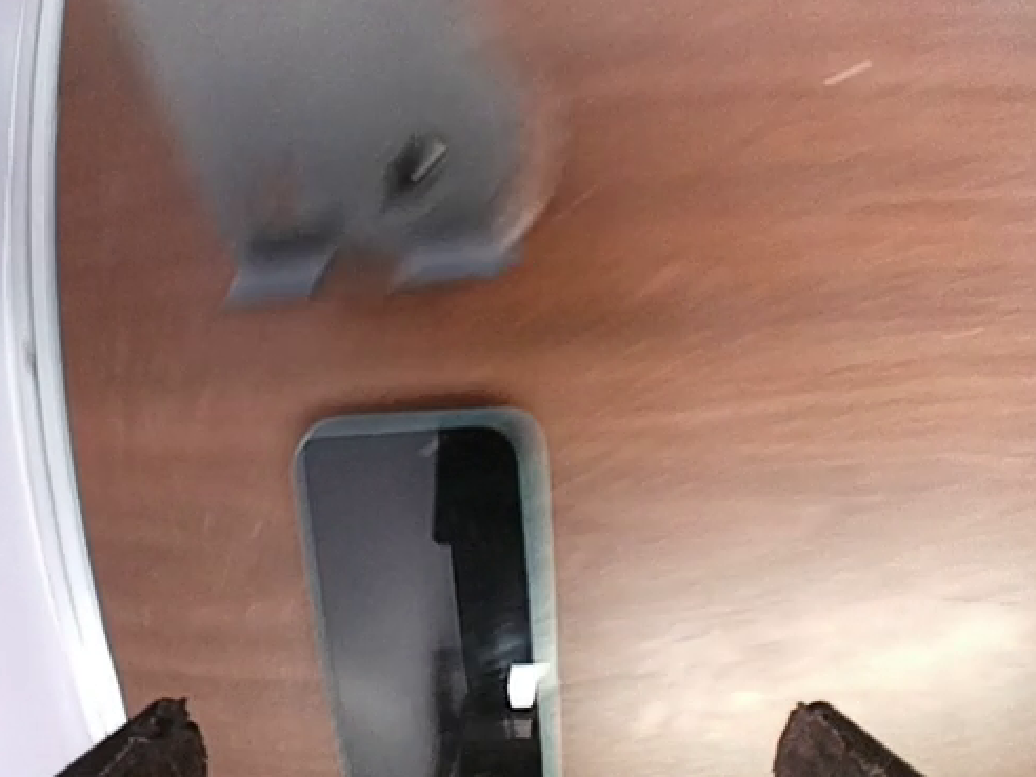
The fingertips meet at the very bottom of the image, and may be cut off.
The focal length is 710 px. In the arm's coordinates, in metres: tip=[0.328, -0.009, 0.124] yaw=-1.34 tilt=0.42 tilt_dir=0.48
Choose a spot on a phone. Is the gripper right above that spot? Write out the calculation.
Phone: at (424, 626)
Spot straight below the gripper: (531, 560)
Error right in the picture ≈ -0.032 m
Error up in the picture ≈ -0.022 m
Picture right, in the arm's axes = (cos(yaw), sin(yaw)) = (cos(-1.34), sin(-1.34)) = (0.229, -0.973)
Picture up, in the arm's axes = (-sin(yaw), cos(yaw)) = (0.973, 0.229)
Move = error right · picture right + error up · picture up = -0.032 · (0.229, -0.973) + (-0.022) · (0.973, 0.229) = (-0.029, 0.026) m
New position = tip + move = (0.328, -0.009) + (-0.029, 0.026) = (0.299, 0.017) m
Distance to move = √((-0.029)² + 0.026²) = 0.039 m
Lined up (within 0.02 m)? 0.039 ≥ 0.02, so no
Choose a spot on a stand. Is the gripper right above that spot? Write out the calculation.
Stand: at (321, 93)
Spot straight below the gripper: (531, 560)
Error right in the picture ≈ -0.065 m
Error up in the picture ≈ 0.142 m
Picture right, in the arm's axes = (cos(yaw), sin(yaw)) = (cos(-1.34), sin(-1.34)) = (0.229, -0.973)
Picture up, in the arm's axes = (-sin(yaw), cos(yaw)) = (0.973, 0.229)
Move = error right · picture right + error up · picture up = -0.065 · (0.229, -0.973) + 0.142 · (0.973, 0.229) = (0.123, 0.096) m
New position = tip + move = (0.328, -0.009) + (0.123, 0.096) = (0.451, 0.087) m
Distance to move = √(0.123² + 0.096²) = 0.156 m
Lined up (within 0.02 m)? 0.156 ≥ 0.02, so no
